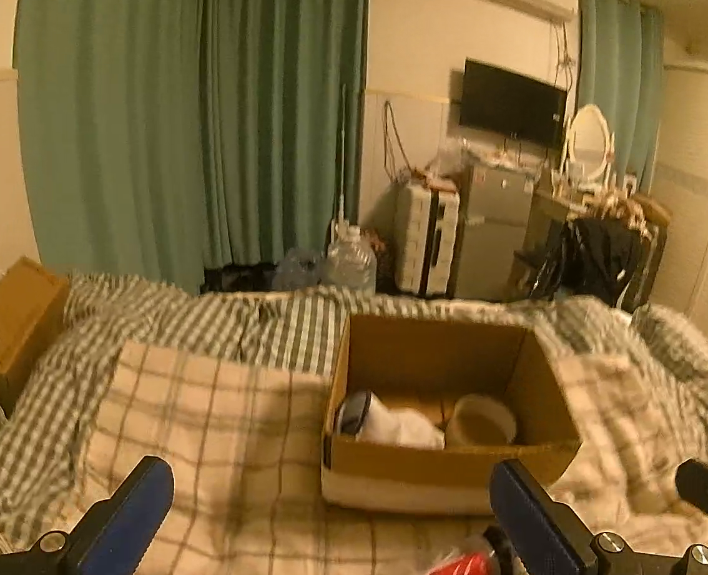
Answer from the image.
Does the point @ [395, 424] lie farther from the camera than the point @ [445, 466]?
yes

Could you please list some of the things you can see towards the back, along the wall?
There are green curtains, a large clear plastic bottle, a pale suitcase, a small fridge, a wall-mounted screen and an oval mirror.

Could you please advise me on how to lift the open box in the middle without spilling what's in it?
Support it from underneath and keep it level, since its top is open and there are loose items inside.

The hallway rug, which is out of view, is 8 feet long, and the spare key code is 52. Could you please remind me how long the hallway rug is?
8 feet

Quick one: depth of the closed cardboard box @ [12, 330] (mm)?
366 millimetres

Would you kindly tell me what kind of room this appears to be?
It looks like a lived-in bedroom.

Find the depth of the plaid blanket @ [232, 523]. Report lengths in mm.
299 millimetres

